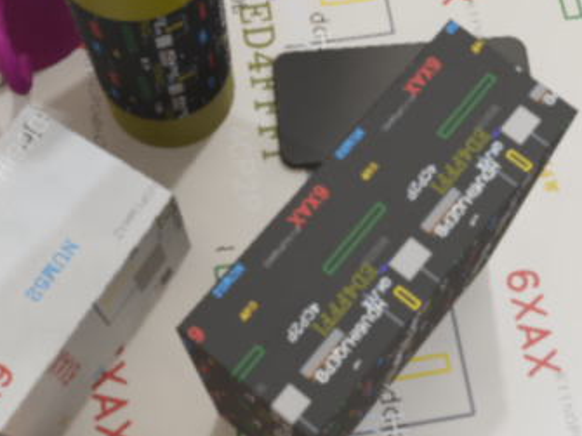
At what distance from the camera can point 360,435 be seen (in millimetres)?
564

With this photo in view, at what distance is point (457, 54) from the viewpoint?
40.5 cm

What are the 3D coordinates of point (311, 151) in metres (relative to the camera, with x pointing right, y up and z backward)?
(0.012, 0.038, -0.609)

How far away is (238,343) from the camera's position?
1.211ft

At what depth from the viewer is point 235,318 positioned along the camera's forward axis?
0.372 meters

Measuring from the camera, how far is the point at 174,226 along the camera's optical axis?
1.792 ft

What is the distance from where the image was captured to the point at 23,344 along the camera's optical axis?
1.612ft

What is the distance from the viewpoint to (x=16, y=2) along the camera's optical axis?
56.4 centimetres

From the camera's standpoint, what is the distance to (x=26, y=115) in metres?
0.529

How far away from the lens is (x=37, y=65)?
629 millimetres
